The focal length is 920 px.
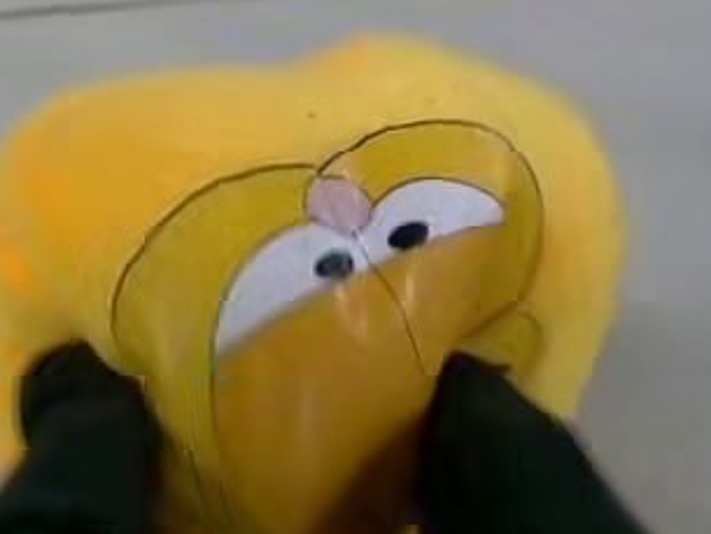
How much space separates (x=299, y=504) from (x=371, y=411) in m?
0.011

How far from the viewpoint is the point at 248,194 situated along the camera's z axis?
90 millimetres

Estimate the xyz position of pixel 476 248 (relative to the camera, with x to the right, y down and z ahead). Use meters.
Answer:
(0.012, -0.002, 0.099)

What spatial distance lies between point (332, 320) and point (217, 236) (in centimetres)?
1.4

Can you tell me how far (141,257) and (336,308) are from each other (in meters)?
0.020

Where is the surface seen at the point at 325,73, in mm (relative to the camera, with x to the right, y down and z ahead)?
(-4, -22, 110)

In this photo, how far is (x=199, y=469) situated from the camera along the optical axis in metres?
0.083

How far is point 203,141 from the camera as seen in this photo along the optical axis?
9.7 cm

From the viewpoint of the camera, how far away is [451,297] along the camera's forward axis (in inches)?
3.74

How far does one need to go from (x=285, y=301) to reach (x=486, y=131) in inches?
1.36

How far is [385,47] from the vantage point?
116mm

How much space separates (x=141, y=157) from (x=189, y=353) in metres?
0.025

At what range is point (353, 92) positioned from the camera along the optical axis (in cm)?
10.5

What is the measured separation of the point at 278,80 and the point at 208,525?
51 millimetres

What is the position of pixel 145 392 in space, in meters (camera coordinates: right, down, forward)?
(-0.020, 0.012, 0.086)

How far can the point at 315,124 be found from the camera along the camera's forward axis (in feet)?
0.324

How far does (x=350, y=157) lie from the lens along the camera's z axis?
96 millimetres

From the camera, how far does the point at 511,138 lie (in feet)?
0.354
